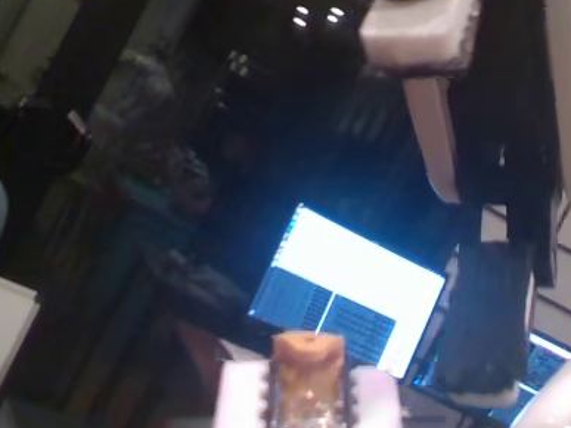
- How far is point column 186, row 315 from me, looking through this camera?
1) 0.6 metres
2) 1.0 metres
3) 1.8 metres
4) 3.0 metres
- 4)
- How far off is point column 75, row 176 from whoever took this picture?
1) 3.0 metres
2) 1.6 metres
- 1)
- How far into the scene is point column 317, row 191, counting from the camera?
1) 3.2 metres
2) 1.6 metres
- 1)
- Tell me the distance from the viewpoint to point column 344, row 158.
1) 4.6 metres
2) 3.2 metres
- 2)
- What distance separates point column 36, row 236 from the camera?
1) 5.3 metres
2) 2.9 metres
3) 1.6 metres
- 2)
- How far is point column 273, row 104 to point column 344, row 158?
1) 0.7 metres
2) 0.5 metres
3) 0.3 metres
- 3)
